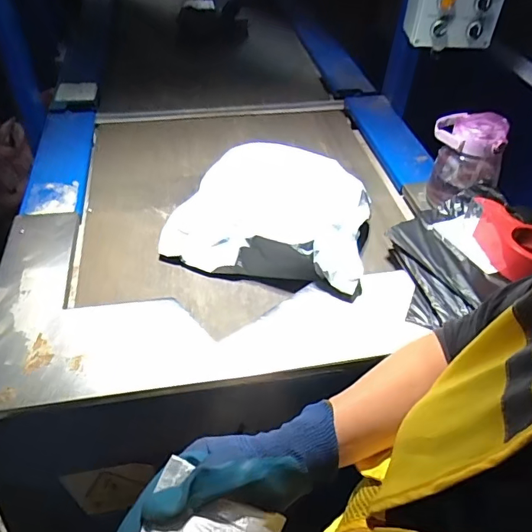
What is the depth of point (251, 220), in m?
0.742
